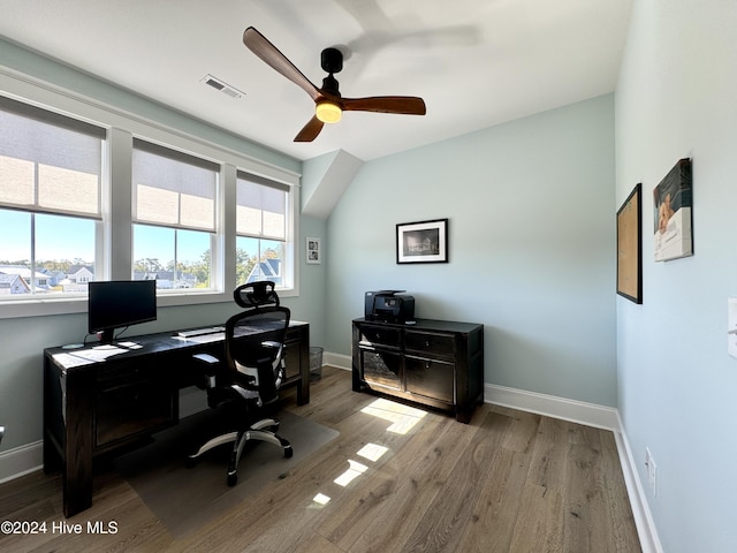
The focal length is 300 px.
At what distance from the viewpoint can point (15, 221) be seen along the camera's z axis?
2039 mm

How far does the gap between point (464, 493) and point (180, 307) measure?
109 inches

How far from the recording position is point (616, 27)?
1833 millimetres

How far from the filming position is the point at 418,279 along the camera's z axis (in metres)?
3.48

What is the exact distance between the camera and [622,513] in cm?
163

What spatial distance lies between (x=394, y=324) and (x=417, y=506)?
5.24ft

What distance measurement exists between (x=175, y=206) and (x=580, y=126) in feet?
12.4

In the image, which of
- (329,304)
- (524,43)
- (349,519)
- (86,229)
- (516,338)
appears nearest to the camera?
(349,519)

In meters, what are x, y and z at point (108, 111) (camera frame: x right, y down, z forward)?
(-2.07, -1.31, 2.35)

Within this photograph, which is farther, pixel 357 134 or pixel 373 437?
pixel 357 134

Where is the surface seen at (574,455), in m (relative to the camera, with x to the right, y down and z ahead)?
(1.49, 1.29, 2.14)

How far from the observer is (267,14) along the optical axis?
1.76 m

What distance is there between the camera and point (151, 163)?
267 centimetres

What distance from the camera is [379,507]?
1.70m

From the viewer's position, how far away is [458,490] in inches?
72.2

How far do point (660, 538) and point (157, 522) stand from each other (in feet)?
7.94

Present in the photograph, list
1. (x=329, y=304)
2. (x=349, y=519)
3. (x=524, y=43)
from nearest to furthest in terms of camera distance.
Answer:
1. (x=349, y=519)
2. (x=524, y=43)
3. (x=329, y=304)

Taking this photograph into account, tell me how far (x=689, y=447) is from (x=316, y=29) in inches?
106

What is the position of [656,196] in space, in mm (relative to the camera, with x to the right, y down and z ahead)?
(1274, -353, 1306)

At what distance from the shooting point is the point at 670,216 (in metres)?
1.12

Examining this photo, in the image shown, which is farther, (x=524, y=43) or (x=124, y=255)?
(x=124, y=255)

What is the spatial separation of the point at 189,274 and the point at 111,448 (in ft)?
5.21
